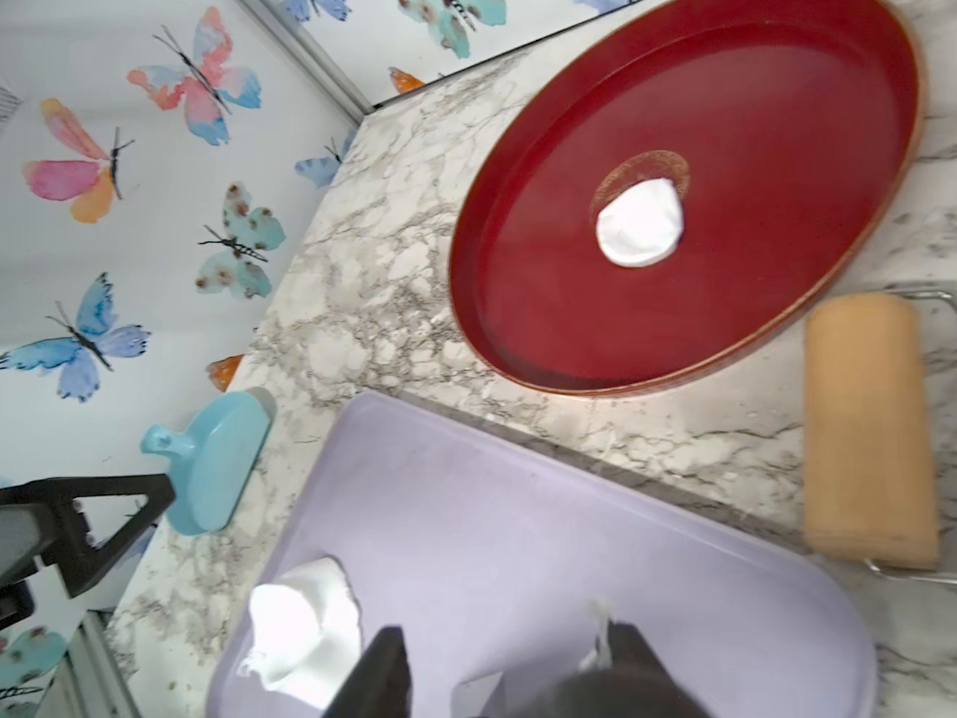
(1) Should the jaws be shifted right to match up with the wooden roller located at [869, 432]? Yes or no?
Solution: yes
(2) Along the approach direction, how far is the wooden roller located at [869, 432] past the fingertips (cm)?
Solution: 9.0 cm
